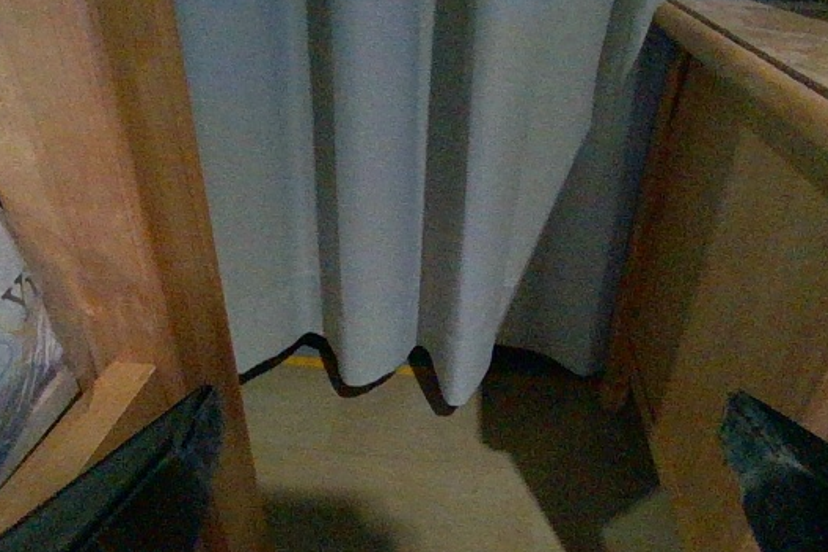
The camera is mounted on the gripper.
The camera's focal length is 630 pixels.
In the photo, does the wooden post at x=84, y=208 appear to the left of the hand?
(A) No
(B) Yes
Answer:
B
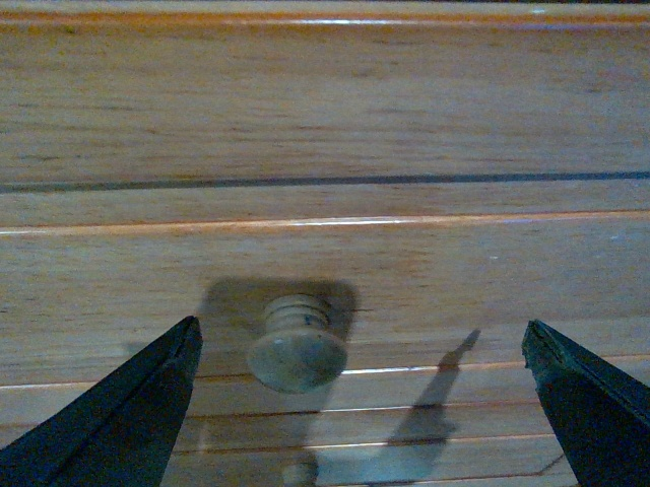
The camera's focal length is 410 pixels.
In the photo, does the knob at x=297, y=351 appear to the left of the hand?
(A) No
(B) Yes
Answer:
B
